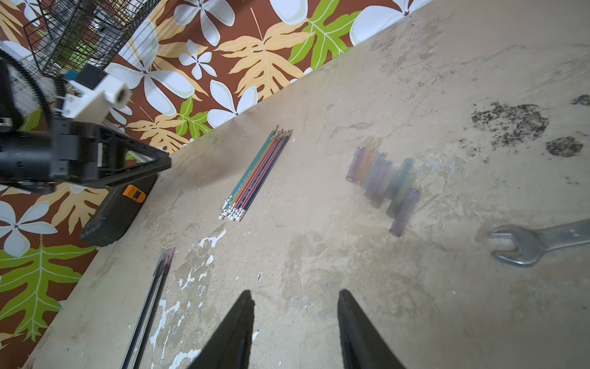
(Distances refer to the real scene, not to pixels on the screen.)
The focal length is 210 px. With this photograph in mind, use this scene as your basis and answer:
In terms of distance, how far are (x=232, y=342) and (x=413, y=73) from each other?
366mm

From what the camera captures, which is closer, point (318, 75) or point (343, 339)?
point (343, 339)

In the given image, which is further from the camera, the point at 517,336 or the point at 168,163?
the point at 168,163

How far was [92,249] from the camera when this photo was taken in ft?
2.19

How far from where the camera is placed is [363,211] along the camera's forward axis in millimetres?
225

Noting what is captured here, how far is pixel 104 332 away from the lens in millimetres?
371

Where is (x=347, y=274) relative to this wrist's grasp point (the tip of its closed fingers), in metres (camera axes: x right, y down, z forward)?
(0.051, 0.030, 0.104)

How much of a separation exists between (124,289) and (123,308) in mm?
49

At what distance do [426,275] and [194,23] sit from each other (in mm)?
647

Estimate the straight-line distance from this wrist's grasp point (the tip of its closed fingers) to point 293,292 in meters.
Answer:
0.13

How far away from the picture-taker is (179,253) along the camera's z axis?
1.242 feet

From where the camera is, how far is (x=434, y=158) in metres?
0.21

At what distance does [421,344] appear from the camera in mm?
145

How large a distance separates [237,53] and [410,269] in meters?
0.59

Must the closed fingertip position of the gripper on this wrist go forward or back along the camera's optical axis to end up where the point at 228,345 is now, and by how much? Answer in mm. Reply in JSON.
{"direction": "back", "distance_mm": 32}

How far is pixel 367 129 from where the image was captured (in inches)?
11.48

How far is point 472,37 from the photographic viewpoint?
11.05 inches

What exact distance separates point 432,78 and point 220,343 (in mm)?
349

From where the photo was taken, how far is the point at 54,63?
21.51 inches

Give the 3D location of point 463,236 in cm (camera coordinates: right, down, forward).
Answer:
(13.6, 4.0, 16.6)

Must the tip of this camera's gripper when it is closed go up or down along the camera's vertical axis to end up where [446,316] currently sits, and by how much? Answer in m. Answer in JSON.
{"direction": "down", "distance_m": 0.037}

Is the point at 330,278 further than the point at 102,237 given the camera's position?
No

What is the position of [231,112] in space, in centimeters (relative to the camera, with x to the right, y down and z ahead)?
(-20.3, -21.7, 67.7)

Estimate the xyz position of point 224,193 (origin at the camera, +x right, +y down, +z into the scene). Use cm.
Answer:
(-13.7, 1.7, 41.0)

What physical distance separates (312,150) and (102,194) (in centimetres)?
80.6

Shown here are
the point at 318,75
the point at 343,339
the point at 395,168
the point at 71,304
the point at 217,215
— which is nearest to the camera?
the point at 343,339

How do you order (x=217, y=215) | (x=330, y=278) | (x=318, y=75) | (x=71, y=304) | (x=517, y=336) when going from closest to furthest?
(x=517, y=336) < (x=330, y=278) < (x=217, y=215) < (x=318, y=75) < (x=71, y=304)
